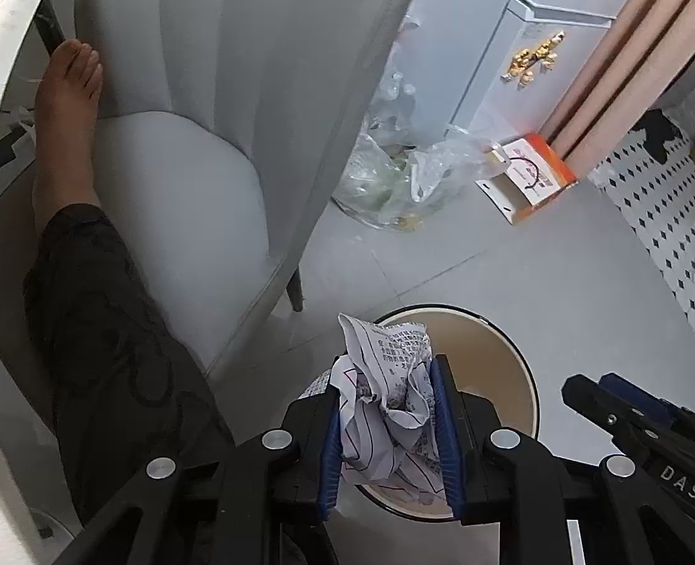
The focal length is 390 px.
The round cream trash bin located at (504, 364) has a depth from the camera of 17.3 inches.
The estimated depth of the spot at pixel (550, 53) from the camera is 27.0 inches.
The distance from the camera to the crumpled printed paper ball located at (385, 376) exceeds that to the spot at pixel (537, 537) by 2.6 inches.
